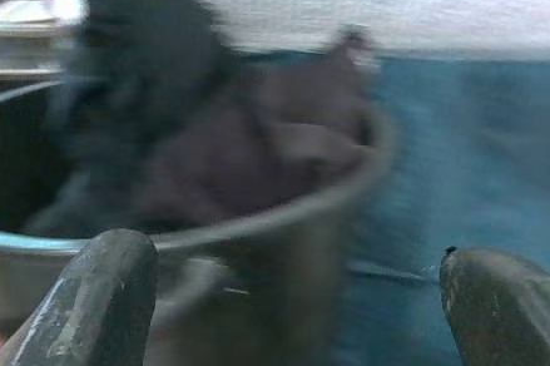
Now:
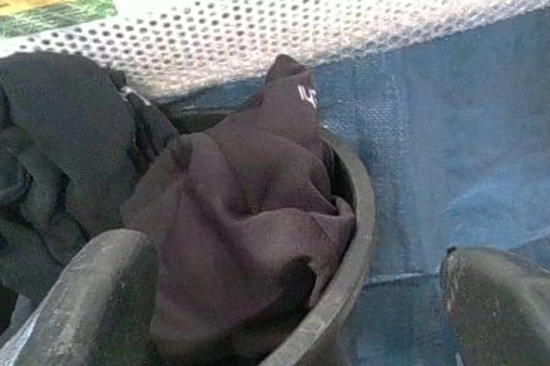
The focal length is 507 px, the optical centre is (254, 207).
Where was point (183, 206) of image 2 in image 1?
[239, 118]
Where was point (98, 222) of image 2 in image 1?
[163, 125]
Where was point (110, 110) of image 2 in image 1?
[199, 39]
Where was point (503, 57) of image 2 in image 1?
[545, 96]
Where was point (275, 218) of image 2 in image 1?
[313, 131]
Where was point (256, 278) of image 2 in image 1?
[285, 176]
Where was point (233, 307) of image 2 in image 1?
[258, 202]
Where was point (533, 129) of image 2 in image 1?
out of view
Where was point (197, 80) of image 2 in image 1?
[273, 43]
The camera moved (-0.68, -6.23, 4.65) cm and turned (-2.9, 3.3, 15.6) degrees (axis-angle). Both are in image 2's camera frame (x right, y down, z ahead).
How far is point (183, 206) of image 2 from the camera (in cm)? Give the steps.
Same point in image 1: (239, 118)
Lens distortion: small
With the camera's turn undone = (239, 118) rotated by (2.9, -3.3, -15.6) degrees = (182, 103)
Disparity in y = 103 - 206 = -103 px
Pixels from centre = 103 - 207 = -104 px
Depth = (focal length * move down - pixels from centre * move ahead) / disparity = (507 * (-6.23) - (-104) * 4.65) / (-103) = (-3158.61 - (-483.6)) / (-103) = -2675.01 / (-103) = 26.0 cm
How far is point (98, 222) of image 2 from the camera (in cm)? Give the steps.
Same point in image 1: (163, 125)
Lens distortion: small
With the camera's turn undone = (163, 125) rotated by (2.9, -3.3, -15.6) degrees = (109, 130)
Disparity in y = 130 - 222 = -92 px
Pixels from centre = 130 - 207 = -77 px
Depth = (focal length * move down - pixels from centre * move ahead) / disparity = (507 * (-6.23) - (-77) * 4.65) / (-92) = (-3158.61 - (-358.05)) / (-92) = -2800.56 / (-92) = 30.4 cm
